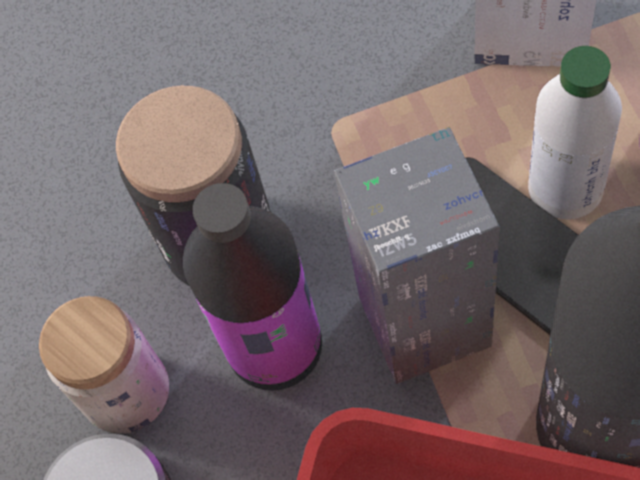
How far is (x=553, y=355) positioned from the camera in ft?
2.157

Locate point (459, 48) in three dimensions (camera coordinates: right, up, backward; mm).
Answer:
(108, 149, -937)

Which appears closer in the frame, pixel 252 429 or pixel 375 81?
pixel 252 429

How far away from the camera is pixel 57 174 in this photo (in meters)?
0.926

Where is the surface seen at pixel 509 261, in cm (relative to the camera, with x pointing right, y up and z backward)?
(13.3, -1.5, -84.5)

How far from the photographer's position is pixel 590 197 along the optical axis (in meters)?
0.839

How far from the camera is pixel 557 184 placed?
0.821 meters

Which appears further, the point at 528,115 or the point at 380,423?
the point at 528,115

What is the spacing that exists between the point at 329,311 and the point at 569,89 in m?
0.234

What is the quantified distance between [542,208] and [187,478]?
31.2 cm

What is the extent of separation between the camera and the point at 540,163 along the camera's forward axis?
2.675 feet

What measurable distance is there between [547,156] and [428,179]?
0.153 m

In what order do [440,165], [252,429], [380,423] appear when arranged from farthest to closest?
[252,429] > [380,423] > [440,165]

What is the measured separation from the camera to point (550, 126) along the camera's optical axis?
769 millimetres

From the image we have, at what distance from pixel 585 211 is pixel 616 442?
22.4 centimetres

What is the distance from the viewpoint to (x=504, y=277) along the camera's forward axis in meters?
0.840

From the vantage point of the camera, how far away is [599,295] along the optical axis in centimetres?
56.5
